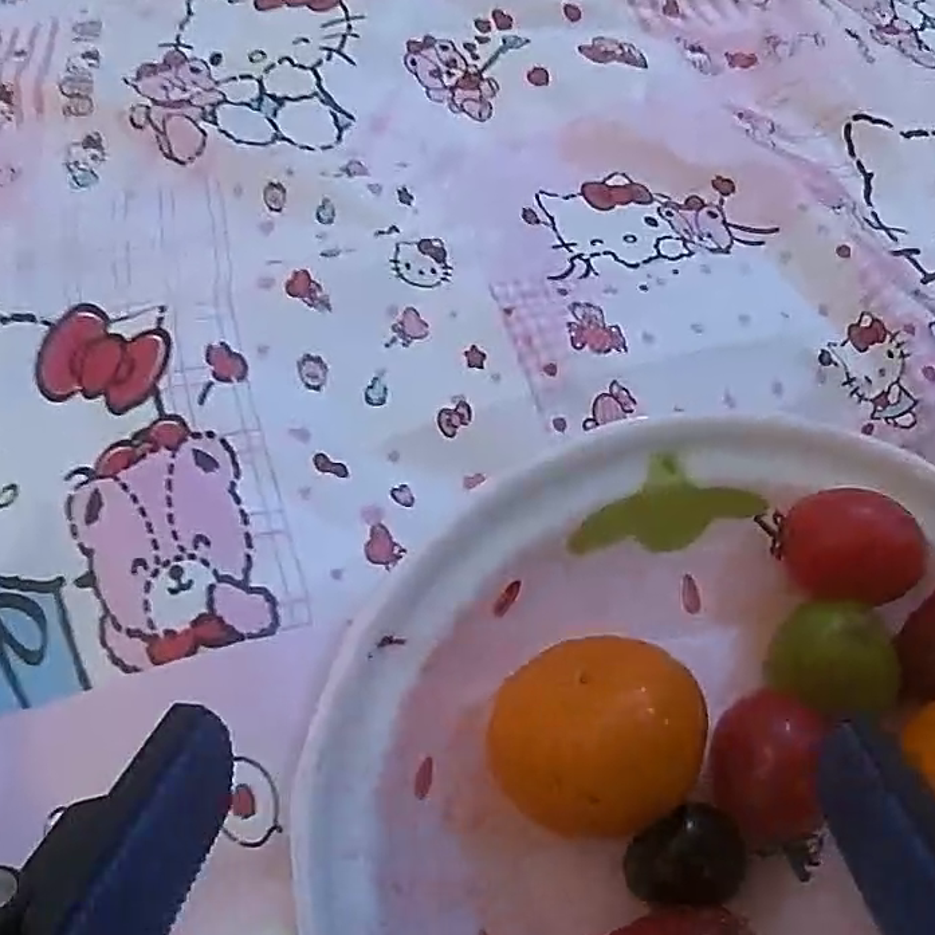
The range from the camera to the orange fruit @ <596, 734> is 153 millimetres.
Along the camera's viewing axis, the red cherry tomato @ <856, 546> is 181 millimetres out.
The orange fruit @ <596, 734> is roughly 44 millimetres across.
